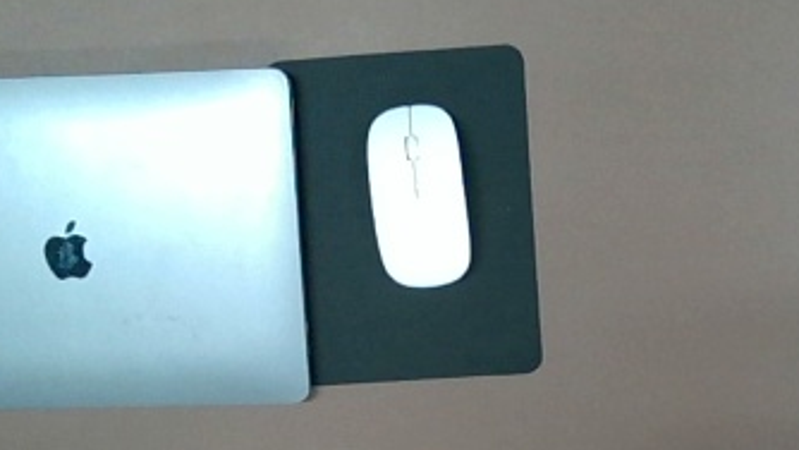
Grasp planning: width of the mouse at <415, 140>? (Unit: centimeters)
About 5.8 cm, judging by the image.

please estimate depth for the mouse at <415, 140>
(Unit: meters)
Maybe 0.586 m.

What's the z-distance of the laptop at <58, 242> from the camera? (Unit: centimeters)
That's 59.6 cm.

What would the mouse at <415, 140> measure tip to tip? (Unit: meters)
Estimated 0.115 m.

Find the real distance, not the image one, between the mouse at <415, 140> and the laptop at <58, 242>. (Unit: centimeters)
I'd say 24.1 cm.

